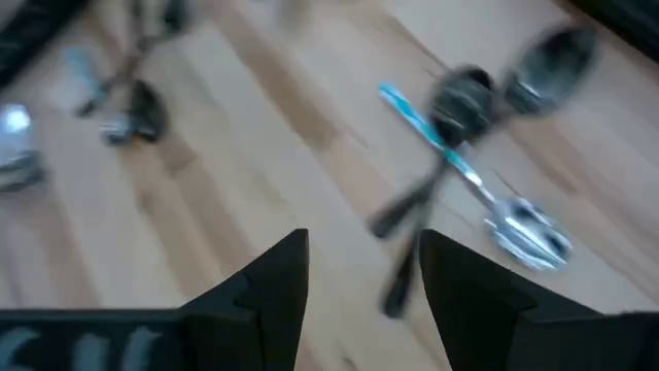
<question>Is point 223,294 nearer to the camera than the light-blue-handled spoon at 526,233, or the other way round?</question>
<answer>Point 223,294 sits closer.</answer>
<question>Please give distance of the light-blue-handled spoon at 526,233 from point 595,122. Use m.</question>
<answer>0.097 m or so.</answer>
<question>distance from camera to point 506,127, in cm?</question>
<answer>Estimated at 24.8 cm.</answer>
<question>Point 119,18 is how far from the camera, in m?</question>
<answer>0.409 m or so.</answer>
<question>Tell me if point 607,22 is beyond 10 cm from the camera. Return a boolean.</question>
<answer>True</answer>
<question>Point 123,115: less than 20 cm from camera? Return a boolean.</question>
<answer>False</answer>
